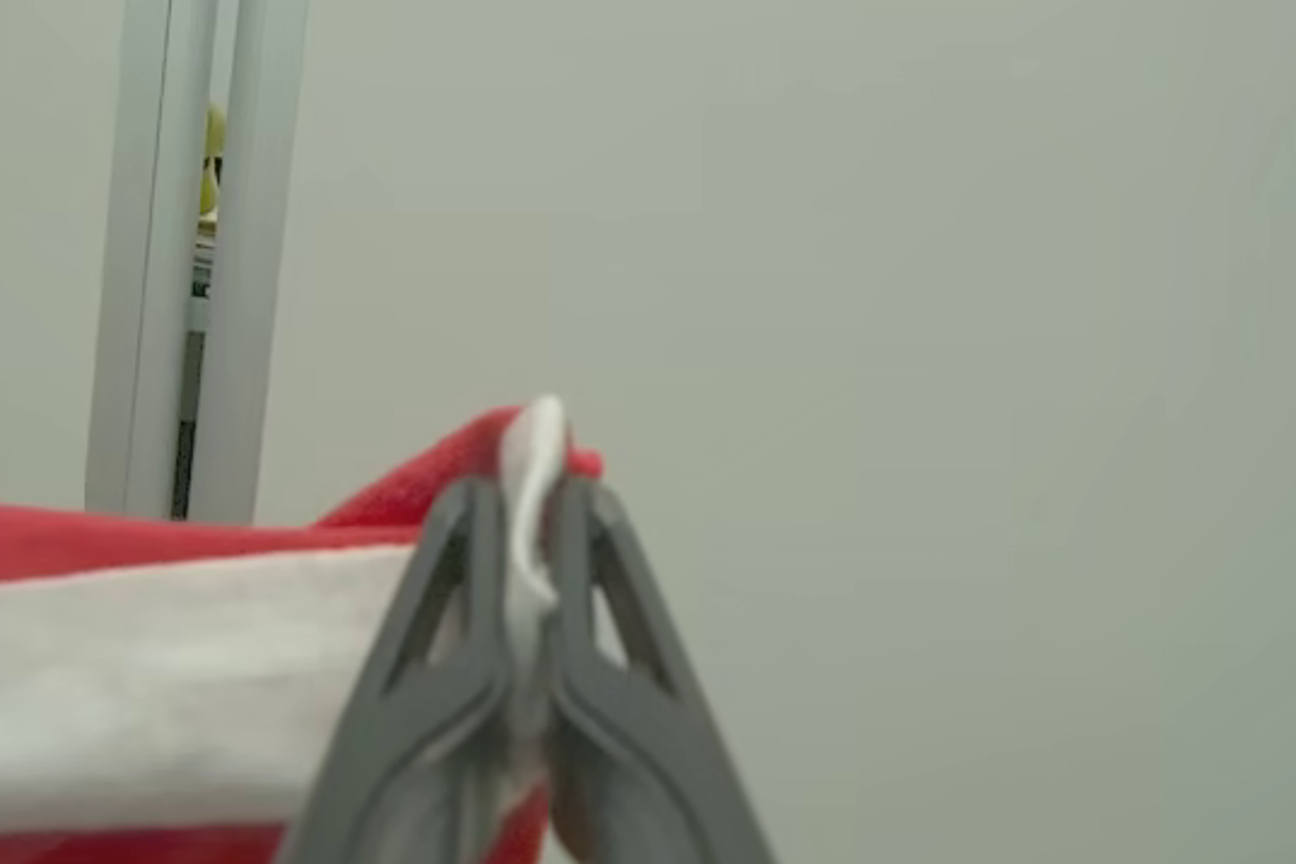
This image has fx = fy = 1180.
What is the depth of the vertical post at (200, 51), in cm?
54.3
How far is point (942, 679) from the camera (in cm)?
53.8
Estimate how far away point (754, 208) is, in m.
0.52
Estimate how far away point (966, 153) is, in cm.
51.8
